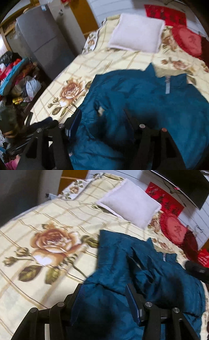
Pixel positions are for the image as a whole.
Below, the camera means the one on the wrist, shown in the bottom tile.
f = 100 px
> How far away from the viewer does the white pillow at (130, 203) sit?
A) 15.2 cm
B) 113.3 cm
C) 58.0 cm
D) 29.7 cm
C
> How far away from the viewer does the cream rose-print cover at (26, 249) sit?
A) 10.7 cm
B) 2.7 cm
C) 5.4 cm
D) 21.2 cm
D
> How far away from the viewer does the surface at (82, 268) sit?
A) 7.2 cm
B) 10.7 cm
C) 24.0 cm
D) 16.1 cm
C
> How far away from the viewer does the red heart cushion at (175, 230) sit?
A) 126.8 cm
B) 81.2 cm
B
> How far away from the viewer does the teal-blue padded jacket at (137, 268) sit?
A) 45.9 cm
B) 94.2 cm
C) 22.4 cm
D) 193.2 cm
C
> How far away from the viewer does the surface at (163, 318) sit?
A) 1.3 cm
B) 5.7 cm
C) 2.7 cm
B
